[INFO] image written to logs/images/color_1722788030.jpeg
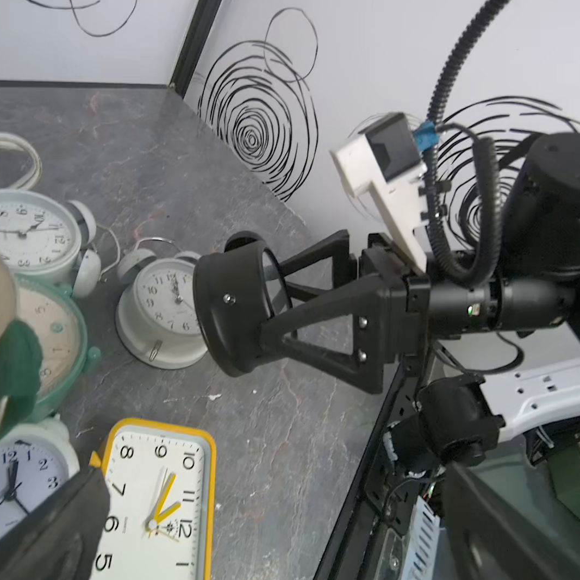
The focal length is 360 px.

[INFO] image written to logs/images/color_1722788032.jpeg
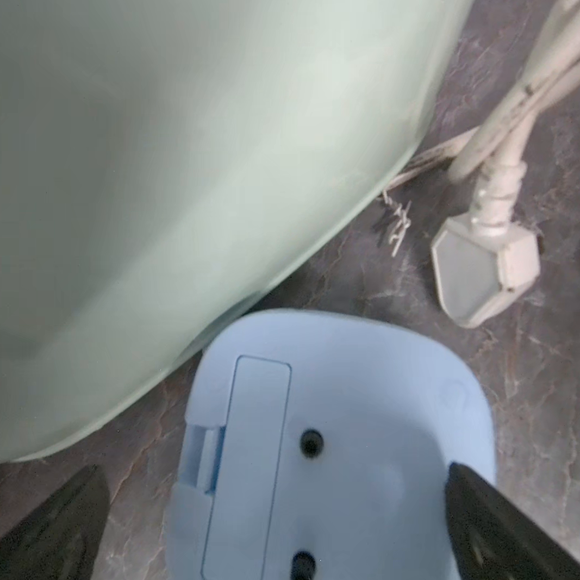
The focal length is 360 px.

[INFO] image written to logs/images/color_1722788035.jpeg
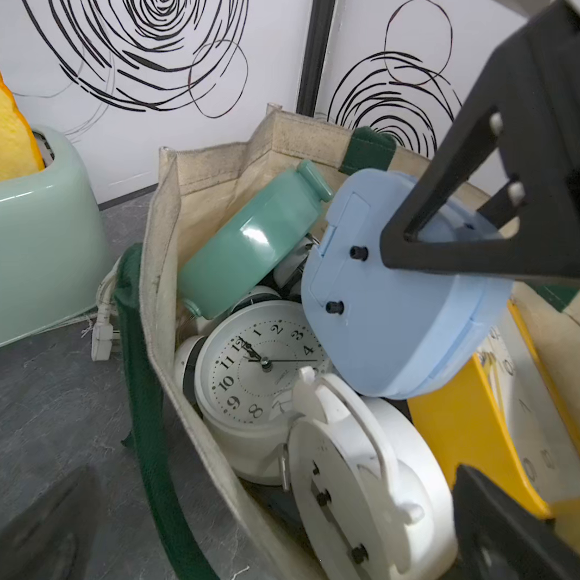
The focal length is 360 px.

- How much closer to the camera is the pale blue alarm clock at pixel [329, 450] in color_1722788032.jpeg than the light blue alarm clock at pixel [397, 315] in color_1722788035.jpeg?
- 5.5 centimeters
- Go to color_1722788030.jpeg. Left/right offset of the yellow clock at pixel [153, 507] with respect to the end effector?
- left: 10.0 centimeters
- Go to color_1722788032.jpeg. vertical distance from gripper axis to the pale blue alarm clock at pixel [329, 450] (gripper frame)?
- up: 0.1 centimeters
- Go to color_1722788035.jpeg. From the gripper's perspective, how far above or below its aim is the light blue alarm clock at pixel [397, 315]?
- up: 0.2 centimeters
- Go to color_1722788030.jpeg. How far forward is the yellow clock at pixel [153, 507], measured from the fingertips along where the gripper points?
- 12.2 centimeters
